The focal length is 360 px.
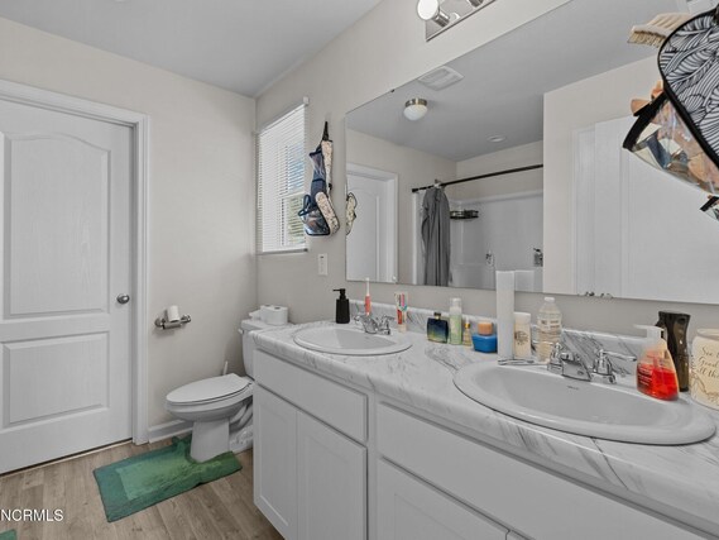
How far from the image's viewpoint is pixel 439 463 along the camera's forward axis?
810 mm

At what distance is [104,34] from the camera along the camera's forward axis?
196 cm

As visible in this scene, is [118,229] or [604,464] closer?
[604,464]

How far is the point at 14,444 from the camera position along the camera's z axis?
6.27ft

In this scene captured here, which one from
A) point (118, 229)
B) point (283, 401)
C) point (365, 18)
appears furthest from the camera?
point (118, 229)

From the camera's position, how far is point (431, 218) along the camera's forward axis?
150cm

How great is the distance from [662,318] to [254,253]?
242 cm

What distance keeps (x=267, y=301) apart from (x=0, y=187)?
5.09 feet

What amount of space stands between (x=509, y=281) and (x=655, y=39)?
2.14ft

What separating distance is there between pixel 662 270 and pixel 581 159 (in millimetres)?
370

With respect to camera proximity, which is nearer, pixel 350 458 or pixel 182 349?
pixel 350 458

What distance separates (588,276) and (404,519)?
83 cm

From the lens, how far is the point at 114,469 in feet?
6.35

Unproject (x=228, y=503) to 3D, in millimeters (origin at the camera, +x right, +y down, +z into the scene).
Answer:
(-624, 1107, 1710)

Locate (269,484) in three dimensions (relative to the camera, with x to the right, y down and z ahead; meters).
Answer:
(-0.35, 0.84, 1.42)

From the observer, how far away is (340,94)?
6.41 ft

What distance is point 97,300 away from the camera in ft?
7.06

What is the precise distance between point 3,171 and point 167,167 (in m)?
0.78

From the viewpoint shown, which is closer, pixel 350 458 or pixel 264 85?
pixel 350 458

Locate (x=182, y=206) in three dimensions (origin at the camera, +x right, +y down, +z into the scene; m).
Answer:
(-1.17, -0.42, 2.38)

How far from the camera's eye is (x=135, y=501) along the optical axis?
1.69 meters

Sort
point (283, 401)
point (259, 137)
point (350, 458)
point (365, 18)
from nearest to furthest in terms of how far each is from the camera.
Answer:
1. point (350, 458)
2. point (283, 401)
3. point (365, 18)
4. point (259, 137)

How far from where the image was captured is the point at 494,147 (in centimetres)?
129
